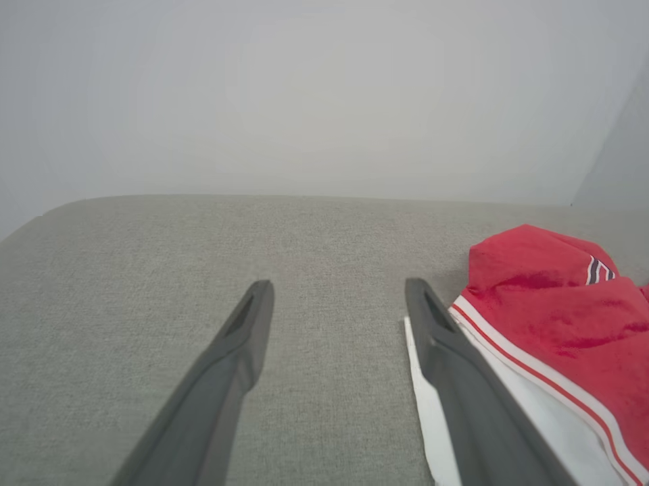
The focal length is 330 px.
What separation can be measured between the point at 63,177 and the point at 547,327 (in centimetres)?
74.7

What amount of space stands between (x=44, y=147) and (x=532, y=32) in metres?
0.834

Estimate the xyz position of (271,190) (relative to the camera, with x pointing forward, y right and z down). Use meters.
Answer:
(0.648, -0.100, -0.099)

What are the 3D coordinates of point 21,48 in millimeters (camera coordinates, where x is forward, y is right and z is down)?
(490, -439, -283)

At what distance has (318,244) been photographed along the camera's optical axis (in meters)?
0.348

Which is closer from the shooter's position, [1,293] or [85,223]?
[1,293]

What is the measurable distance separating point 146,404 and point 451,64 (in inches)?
24.25

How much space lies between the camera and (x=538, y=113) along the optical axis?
602 millimetres

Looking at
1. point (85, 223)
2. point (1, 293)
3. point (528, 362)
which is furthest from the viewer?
point (85, 223)

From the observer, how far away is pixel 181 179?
0.622 meters

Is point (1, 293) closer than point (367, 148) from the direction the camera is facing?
Yes

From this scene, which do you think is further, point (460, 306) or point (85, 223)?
point (85, 223)

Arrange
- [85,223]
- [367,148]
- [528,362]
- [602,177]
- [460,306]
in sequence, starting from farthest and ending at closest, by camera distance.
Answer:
[602,177] → [367,148] → [85,223] → [460,306] → [528,362]

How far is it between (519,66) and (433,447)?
627 mm

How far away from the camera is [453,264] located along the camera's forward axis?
1.068ft

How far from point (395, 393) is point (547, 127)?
648 mm

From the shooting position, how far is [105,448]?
184mm

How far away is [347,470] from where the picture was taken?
0.584ft

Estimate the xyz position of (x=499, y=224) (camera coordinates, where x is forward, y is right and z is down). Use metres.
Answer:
(0.409, 0.224, -0.024)

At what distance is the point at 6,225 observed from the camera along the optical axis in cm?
64.2

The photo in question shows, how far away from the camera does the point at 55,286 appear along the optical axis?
0.965 feet

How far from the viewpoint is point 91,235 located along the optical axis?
36.5cm

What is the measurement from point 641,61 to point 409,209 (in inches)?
22.29
